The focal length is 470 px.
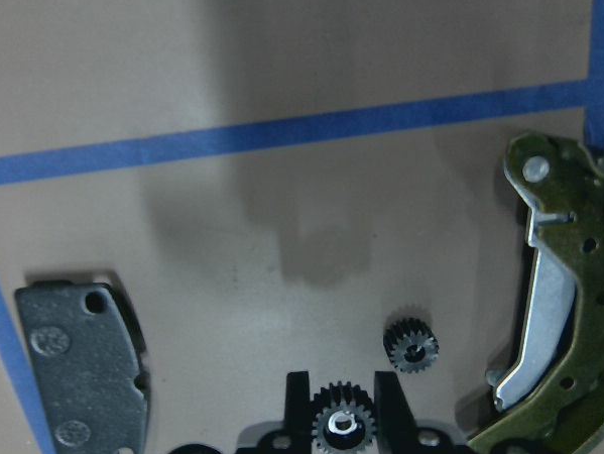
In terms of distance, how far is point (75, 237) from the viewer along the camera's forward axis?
180mm

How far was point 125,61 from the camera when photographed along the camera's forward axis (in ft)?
0.528

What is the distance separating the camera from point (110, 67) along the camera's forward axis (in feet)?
0.529

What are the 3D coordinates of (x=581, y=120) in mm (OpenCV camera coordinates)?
(108, -41, 180)

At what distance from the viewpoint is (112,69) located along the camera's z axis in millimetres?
161

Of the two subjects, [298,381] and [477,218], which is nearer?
[298,381]

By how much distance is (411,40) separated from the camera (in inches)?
6.54

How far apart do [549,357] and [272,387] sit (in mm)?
122

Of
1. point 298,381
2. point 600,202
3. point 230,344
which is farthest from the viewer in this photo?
point 230,344

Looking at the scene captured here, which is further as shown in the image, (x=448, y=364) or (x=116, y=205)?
(x=448, y=364)

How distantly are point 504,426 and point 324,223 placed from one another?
0.406ft

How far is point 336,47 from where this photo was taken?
0.165m

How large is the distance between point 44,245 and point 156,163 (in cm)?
5.5

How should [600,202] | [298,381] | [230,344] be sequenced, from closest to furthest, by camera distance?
1. [298,381]
2. [600,202]
3. [230,344]

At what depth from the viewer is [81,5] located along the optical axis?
154 mm

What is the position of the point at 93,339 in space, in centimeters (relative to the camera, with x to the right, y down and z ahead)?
(-8.3, 4.5, 18.5)

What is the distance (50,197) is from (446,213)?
0.499ft

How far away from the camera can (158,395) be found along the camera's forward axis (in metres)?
0.208

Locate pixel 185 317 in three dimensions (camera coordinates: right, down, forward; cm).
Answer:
(-4.9, 3.8, 19.5)

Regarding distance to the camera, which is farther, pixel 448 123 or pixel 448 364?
pixel 448 364

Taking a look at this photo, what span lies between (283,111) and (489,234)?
0.098m

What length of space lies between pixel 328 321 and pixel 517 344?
0.089 metres

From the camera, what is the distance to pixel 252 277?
19.2 cm
